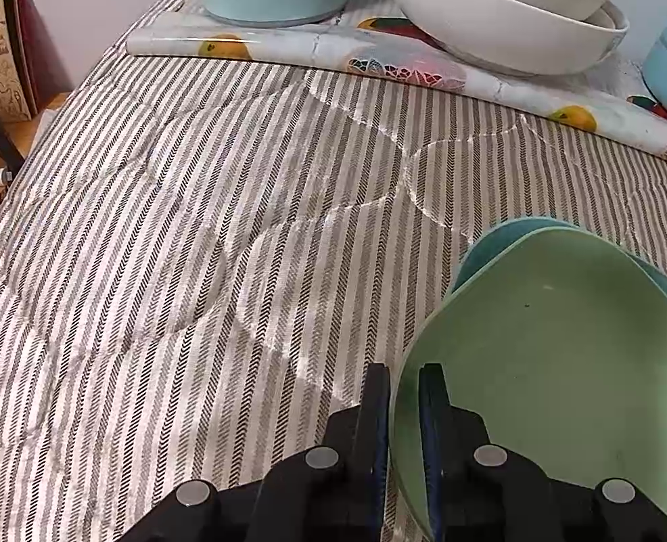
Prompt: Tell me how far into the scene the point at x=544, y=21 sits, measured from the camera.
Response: 18.7 centimeters

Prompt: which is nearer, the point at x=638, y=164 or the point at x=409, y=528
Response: the point at x=409, y=528

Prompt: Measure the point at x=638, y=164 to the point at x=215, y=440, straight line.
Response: 32.7 centimeters

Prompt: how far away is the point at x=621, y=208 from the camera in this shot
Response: 22.3 centimeters

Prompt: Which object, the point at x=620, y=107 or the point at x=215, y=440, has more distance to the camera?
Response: the point at x=620, y=107

